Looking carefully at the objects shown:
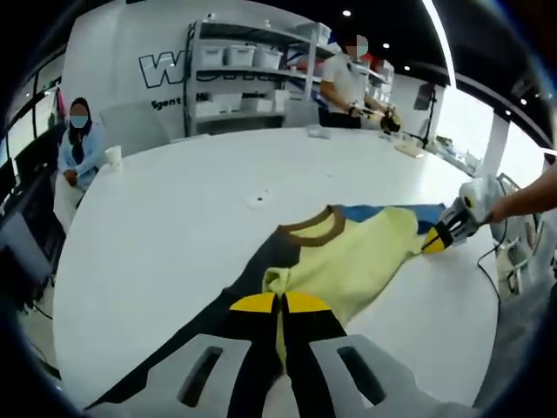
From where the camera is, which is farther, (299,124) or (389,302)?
(299,124)

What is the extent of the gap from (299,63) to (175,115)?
6.543 ft

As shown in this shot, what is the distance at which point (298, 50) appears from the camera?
2.238 meters

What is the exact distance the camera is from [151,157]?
553mm

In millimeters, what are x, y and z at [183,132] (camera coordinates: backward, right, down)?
(-1994, -1272, -972)

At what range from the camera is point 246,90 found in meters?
2.224

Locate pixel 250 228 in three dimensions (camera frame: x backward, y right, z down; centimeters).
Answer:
(-30.1, -5.2, 3.3)

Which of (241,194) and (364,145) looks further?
(364,145)

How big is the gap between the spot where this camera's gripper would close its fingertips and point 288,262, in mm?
123

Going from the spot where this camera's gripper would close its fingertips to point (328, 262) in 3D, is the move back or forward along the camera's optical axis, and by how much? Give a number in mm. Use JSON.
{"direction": "forward", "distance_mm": 93}

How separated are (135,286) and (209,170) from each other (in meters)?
0.360

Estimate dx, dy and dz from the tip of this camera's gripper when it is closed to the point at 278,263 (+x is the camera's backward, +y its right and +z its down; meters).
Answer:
(-0.116, -0.002, 0.023)

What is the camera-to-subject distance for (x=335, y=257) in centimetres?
22.5

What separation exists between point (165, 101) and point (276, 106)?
1.417m

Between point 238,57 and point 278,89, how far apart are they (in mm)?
1211

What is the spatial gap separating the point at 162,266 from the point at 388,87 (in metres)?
5.394

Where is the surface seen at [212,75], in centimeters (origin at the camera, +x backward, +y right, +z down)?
(-182.6, -90.2, -173.3)

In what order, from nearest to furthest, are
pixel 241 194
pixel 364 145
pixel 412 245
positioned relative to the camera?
pixel 412 245, pixel 241 194, pixel 364 145

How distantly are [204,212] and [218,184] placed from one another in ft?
0.357

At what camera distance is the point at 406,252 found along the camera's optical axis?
10.40 inches

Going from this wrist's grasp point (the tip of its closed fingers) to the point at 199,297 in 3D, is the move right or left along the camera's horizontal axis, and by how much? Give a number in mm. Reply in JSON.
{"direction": "left", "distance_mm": 97}

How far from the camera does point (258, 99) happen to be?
194.8cm

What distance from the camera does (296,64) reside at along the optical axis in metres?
2.284

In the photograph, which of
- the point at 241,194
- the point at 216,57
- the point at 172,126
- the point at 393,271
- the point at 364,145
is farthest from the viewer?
the point at 172,126

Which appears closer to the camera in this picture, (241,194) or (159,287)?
(159,287)

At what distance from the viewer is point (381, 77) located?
3021 mm

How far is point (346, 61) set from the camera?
1111mm
